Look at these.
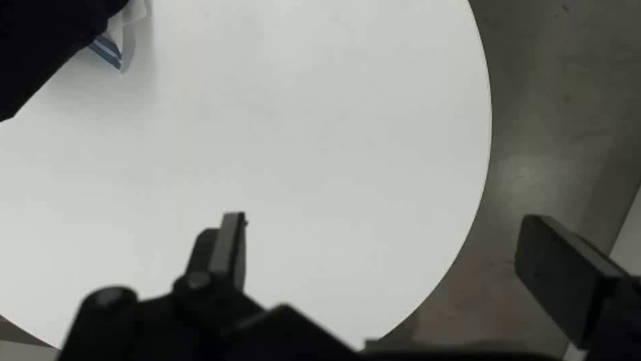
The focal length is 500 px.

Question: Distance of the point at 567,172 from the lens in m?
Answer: 1.49 metres

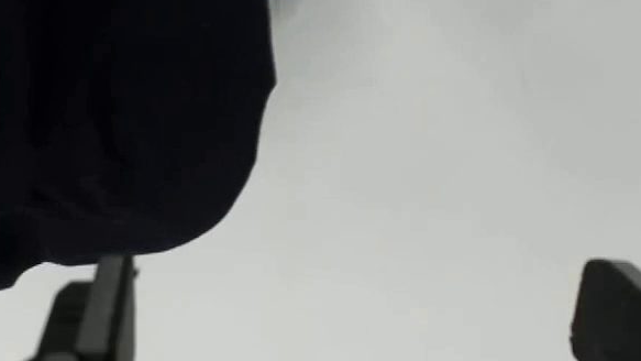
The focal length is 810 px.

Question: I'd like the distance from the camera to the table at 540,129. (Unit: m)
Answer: 0.59 metres

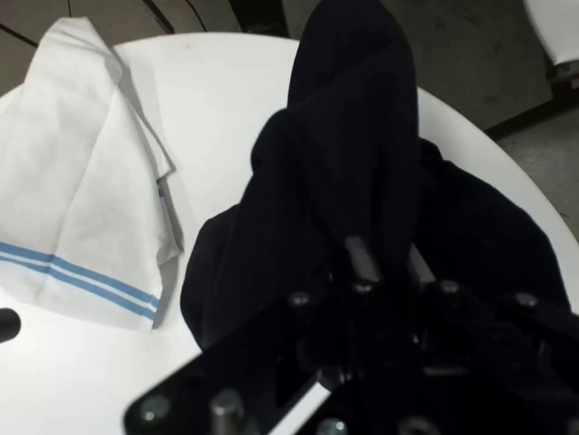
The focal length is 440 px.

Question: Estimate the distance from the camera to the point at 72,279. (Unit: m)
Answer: 0.46 metres

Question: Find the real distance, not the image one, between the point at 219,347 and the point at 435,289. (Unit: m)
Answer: 0.07 metres

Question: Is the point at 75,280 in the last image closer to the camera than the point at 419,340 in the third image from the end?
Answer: yes

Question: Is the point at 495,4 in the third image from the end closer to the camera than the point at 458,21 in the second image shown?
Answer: no

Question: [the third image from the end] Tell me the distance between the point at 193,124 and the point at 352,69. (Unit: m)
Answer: 0.22 metres

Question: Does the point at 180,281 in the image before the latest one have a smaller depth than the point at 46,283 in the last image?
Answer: no

